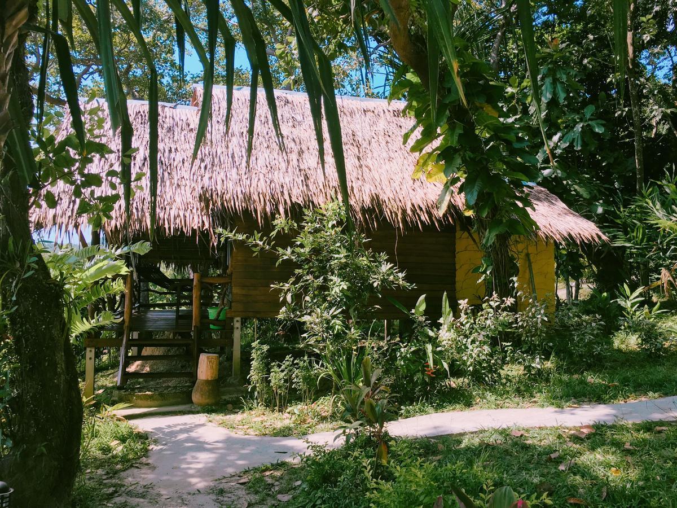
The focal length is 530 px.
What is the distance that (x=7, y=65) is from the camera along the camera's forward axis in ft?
3.64

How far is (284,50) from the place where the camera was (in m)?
6.78

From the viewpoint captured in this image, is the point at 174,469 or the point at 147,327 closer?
the point at 174,469

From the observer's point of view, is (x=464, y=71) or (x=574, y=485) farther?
(x=464, y=71)

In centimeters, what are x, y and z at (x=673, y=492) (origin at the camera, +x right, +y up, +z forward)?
(150, -107, 237)

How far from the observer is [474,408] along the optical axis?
4.69 metres

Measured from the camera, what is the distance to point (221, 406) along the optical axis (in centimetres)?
565

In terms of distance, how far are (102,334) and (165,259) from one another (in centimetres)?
248

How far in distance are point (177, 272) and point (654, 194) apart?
8640mm

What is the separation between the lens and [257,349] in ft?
17.4

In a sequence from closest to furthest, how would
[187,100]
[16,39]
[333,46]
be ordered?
[16,39]
[333,46]
[187,100]

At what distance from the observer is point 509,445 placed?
332cm

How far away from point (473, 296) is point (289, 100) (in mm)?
3859

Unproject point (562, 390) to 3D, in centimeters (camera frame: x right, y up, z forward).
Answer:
(200, -122, 475)

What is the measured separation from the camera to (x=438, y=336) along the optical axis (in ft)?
17.2

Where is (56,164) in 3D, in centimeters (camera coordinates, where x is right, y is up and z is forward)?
(-109, 35, 205)

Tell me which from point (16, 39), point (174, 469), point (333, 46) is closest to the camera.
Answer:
point (16, 39)

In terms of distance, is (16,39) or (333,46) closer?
(16,39)

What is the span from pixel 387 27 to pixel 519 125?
2.19 metres

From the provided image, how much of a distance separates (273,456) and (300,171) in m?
3.59

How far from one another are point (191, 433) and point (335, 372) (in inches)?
54.6

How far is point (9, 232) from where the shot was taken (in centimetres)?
233

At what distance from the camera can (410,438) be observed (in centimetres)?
361
